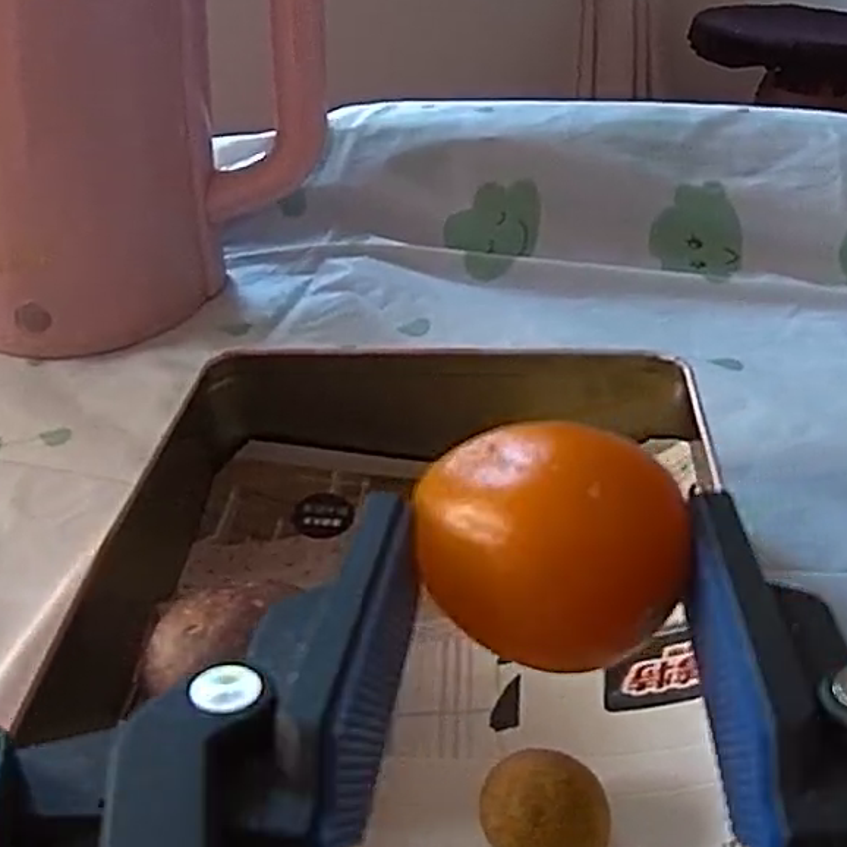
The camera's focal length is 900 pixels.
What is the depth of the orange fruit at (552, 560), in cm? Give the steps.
Real span ≈ 3.3 cm
Edge pixels: (540, 423), (563, 671)
Apparent span = sqrt((563 - 540)^2 + (671 - 423)^2) = 249 px
Depth = focal length * real span / apparent span = 900 * 3.3 / 249 = 11.9 cm
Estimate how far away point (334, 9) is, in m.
1.535
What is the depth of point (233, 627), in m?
0.169
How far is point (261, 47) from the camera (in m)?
1.391
